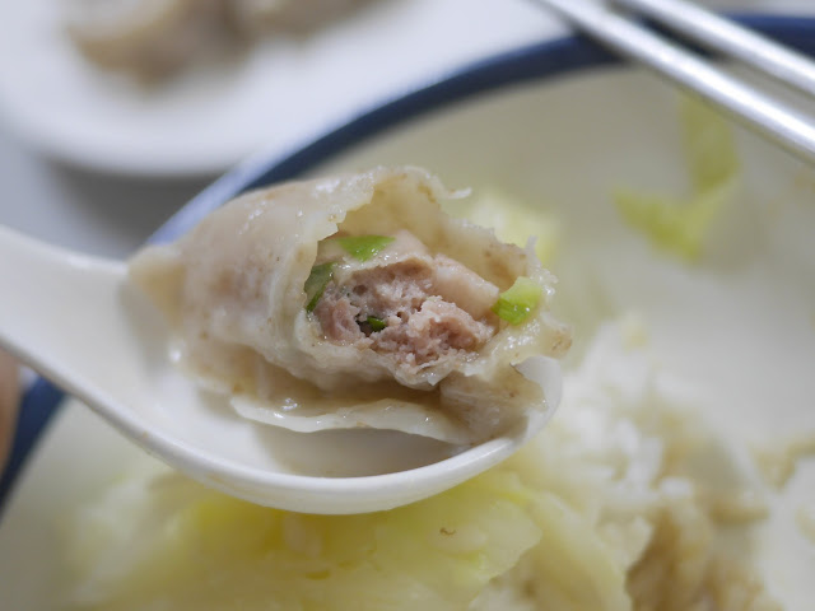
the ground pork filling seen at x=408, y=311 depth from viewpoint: 13.8 centimetres
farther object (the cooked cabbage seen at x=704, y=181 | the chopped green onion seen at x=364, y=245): the cooked cabbage
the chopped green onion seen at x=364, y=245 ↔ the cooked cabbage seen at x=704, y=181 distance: 8.4 centimetres
